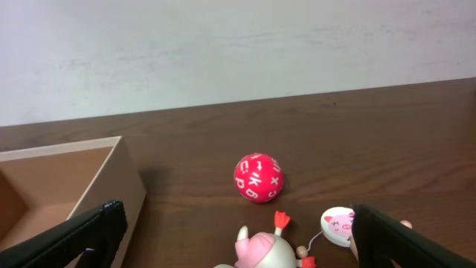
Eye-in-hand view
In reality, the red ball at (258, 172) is 5.9 cm wide.
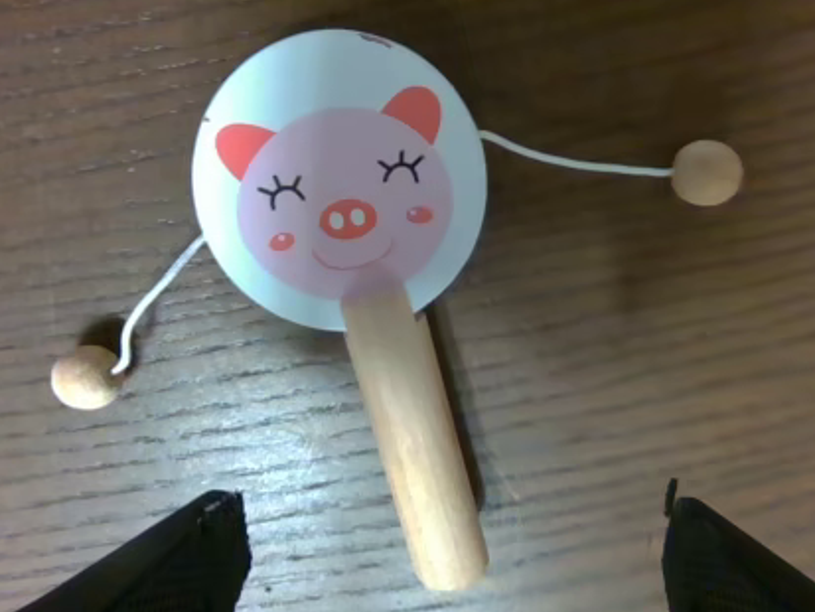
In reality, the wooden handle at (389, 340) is 1.4 cm wide.
